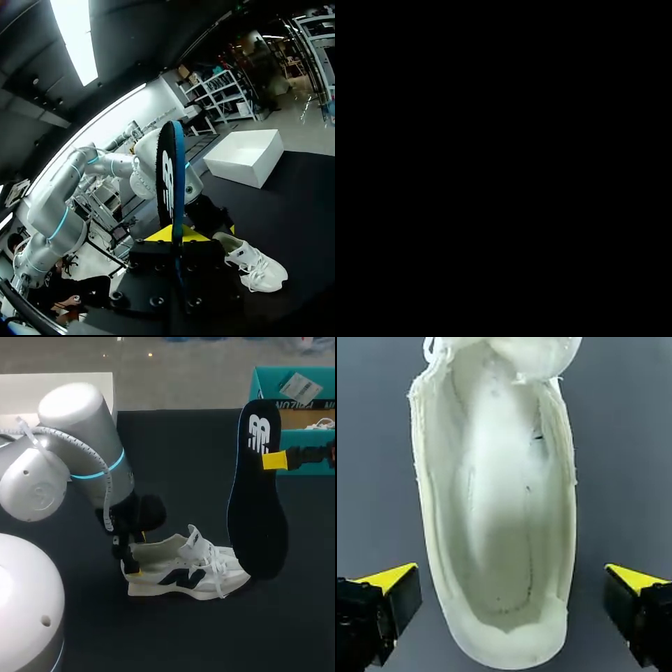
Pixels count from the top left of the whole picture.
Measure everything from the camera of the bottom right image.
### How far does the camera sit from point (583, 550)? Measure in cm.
~20.3 cm.

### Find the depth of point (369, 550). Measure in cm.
~19.5 cm.

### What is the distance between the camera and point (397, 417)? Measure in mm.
~207 mm.

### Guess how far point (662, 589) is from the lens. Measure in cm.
~7.4 cm.

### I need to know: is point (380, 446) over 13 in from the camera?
No.

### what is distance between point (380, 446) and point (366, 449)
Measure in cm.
~1.4 cm.

